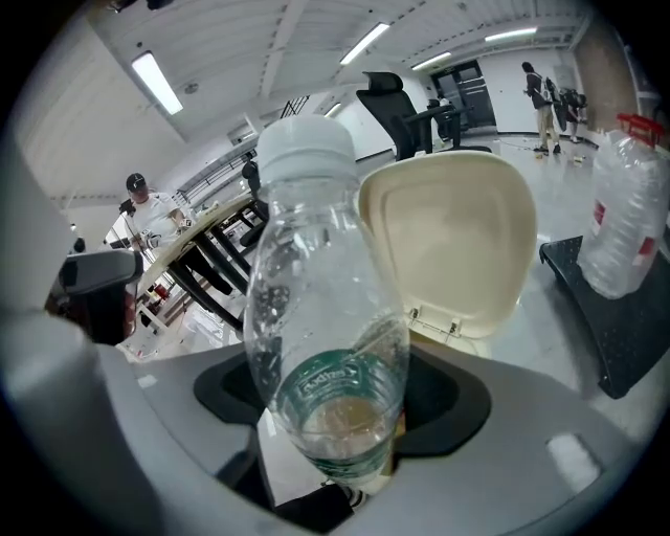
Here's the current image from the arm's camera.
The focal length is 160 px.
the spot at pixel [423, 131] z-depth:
564 mm
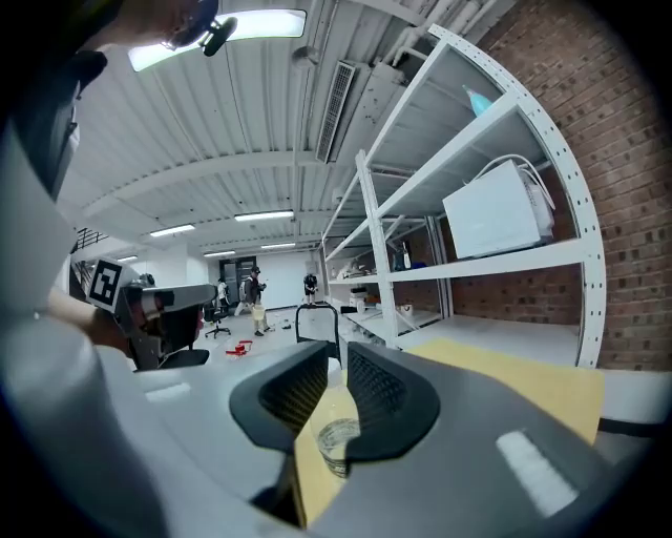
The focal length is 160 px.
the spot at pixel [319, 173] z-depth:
2549 mm
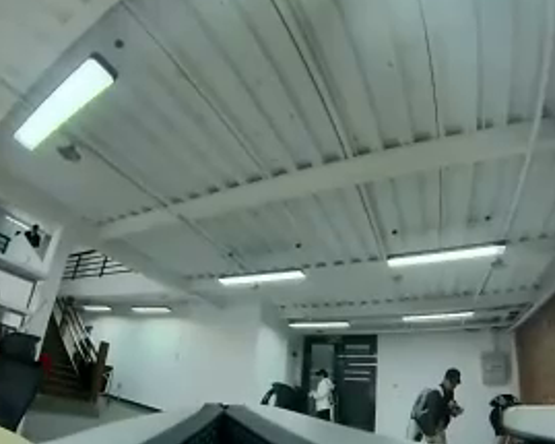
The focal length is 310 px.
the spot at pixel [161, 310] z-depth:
5646 mm
